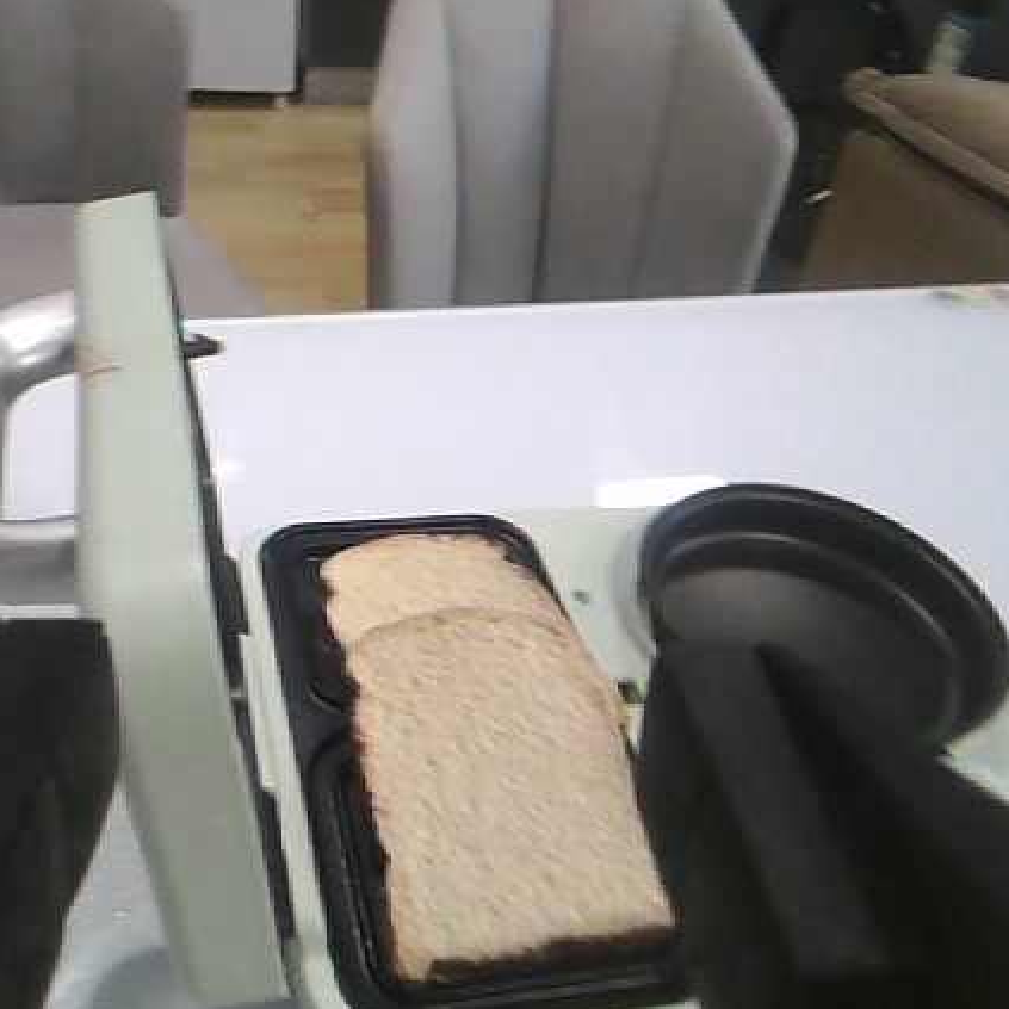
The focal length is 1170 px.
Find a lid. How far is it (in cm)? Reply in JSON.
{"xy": [149, 533], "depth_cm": 28.3}
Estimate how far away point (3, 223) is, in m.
1.586
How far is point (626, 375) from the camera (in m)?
0.834
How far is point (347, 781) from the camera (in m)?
0.459
